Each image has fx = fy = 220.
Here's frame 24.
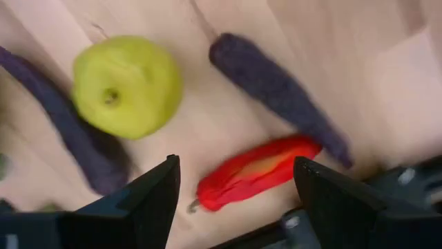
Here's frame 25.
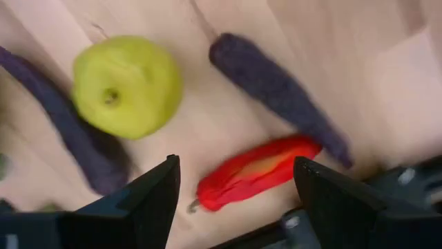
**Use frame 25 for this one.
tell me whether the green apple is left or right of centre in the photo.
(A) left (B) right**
(A) left

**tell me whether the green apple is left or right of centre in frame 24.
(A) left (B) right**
(A) left

